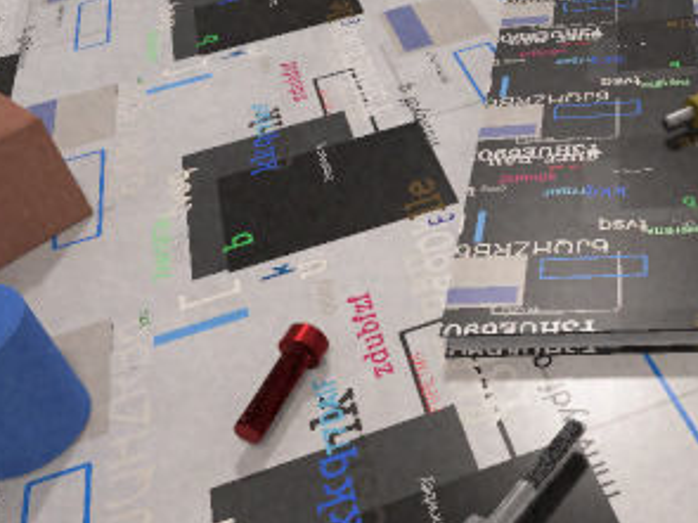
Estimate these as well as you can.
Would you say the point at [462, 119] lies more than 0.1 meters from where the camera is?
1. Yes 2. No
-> 1
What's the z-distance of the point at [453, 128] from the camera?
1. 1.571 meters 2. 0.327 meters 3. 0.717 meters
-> 2
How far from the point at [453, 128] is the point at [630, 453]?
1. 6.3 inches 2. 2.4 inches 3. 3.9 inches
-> 1
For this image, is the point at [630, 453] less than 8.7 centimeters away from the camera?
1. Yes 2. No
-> 2
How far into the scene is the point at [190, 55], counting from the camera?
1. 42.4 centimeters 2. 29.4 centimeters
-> 1
